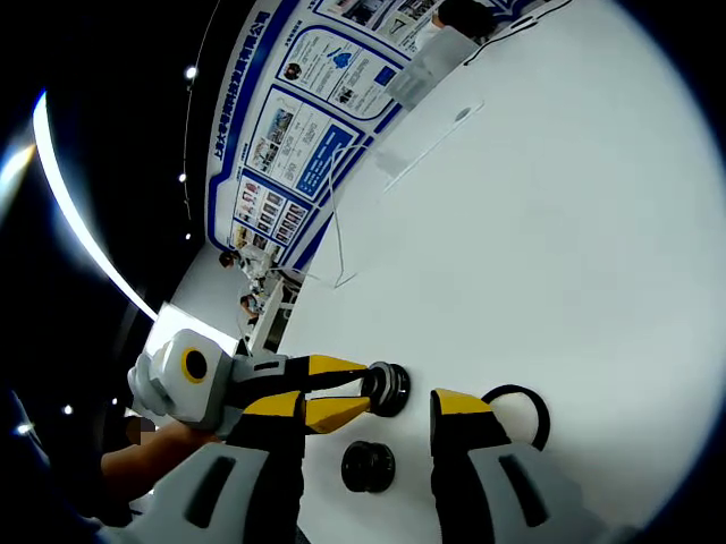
Please tell me the depth of the spot at pixel x=239, y=195 as seen from the camera.
Roughly 283.8cm.
Tell me the distance between the held wheel @ x=386, y=389 and the spot at pixel x=357, y=398.
Roughly 2.1cm.
Order the spot at pixel x=357, y=398 and the spot at pixel x=516, y=377 by distance to the camera: which is closest?
The spot at pixel x=516, y=377.
